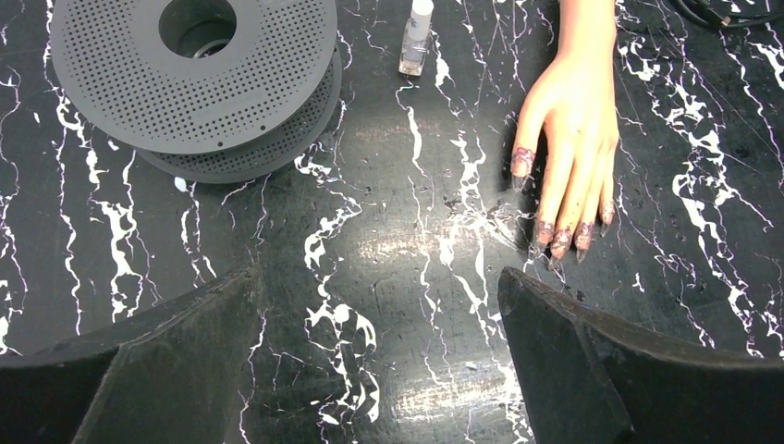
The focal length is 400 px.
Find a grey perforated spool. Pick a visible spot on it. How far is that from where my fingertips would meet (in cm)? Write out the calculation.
Where the fingertips would meet: at (378, 273), depth ≈ 14.9 cm
Grey perforated spool: at (194, 74), depth ≈ 27.4 cm
Ahead = object depth − fingertip depth = 27.4 − 14.9 = 12.5 cm
Right of the fingertips ≈ -12.9 cm
Down from the fingertips ≈ -12.2 cm
Straight-line distance = √(ahead² + right² + down²) = √(12.5² + (-12.9)² + (-12.2)²) = 21.7 cm
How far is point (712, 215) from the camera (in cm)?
34.1
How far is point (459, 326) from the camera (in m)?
0.313
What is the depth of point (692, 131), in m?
0.357
